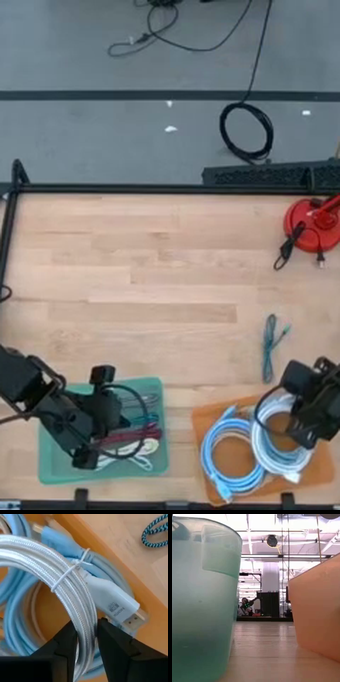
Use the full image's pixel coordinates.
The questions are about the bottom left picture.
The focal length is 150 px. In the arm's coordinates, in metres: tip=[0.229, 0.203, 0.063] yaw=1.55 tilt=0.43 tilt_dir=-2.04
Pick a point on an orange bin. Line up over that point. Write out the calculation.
Orange bin: at (50, 609)
Where the gripper would land: (86, 624)
Gap right in the image ≈ -0.056 m
Gap up in the image ≈ -0.005 m, ignoring height (the point only appears above the landing spot because of the viewpoint)
Image right, in the arm's axes = (cos(yaw), sin(yaw)) = (cos(1.55), sin(1.55)) = (0.021, 1.000)
Image up, in the arm's axes = (-sin(yaw), cos(yaw)) = (-1.000, 0.021)
Move = gap right × image right + gap up × image up = -0.056 × (0.021, 1.000) + (-0.005) × (-1.000, 0.021) = (0.004, -0.056) m
New position = tip + move = (0.229, 0.203) + (0.004, -0.056) = (0.233, 0.147) m
Distance to move = √(0.004² + (-0.056)²) = 0.056 m
Lined up before the move (within 0.02 m)? 0.056 ≥ 0.02, so no
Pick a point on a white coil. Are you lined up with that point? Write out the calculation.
White coil: at (38, 558)
Where the gripper would land: (86, 624)
Gap right in the image ≈ -0.023 m
Gap up in the image ≈ 0.046 m
Image right, in the arm's axes = (cos(yaw), sin(yaw)) = (cos(1.55), sin(1.55)) = (0.021, 1.000)
Image up, in the arm's axes = (-sin(yaw), cos(yaw)) = (-1.000, 0.021)
Move = gap right × image right + gap up × image up = -0.023 × (0.021, 1.000) + 0.046 × (-1.000, 0.021) = (-0.046, -0.022) m
New position = tip + move = (0.229, 0.203) + (-0.046, -0.022) = (0.183, 0.181) m
Distance to move = √((-0.046)² + (-0.022)²) = 0.051 m
Lined up (within 0.02 m)? 0.051 ≥ 0.02, so no
